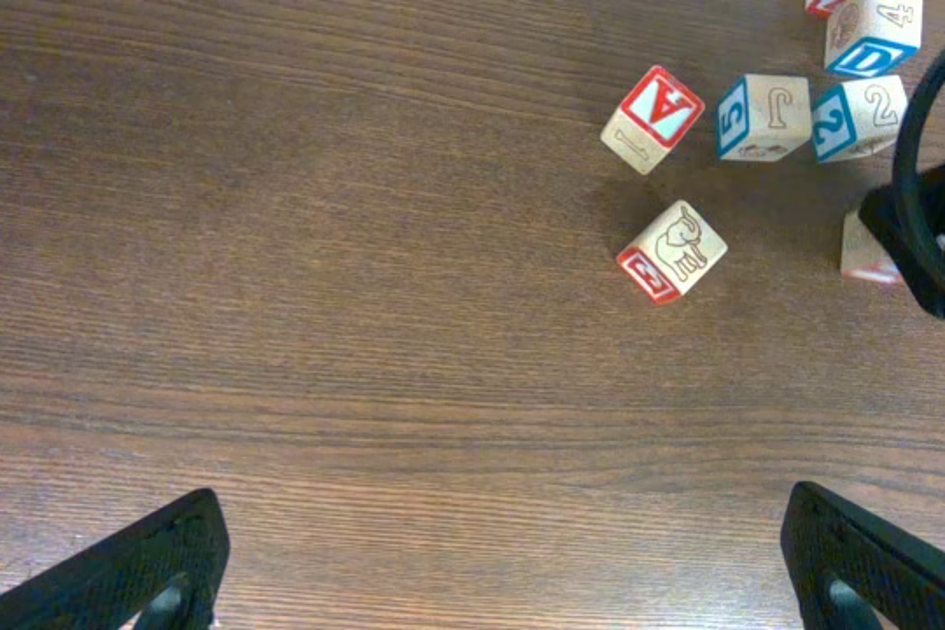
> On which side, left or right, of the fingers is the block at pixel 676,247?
right
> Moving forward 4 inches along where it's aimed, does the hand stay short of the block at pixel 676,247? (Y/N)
Y
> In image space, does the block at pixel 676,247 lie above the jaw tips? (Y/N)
Y
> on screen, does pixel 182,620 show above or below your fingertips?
below
